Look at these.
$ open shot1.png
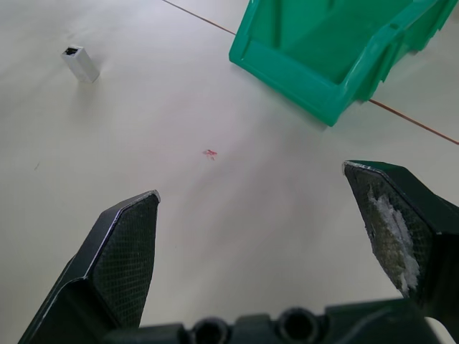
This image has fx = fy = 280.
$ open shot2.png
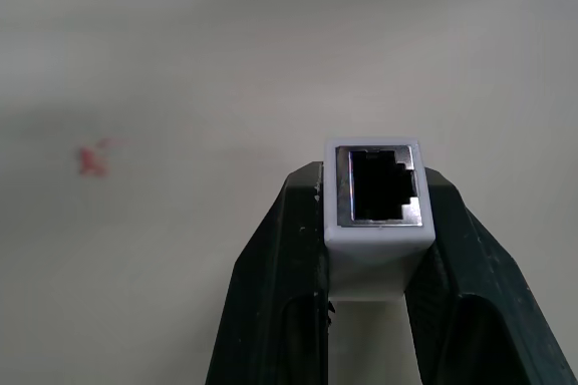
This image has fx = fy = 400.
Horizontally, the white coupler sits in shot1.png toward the left.
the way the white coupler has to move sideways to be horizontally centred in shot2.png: left.
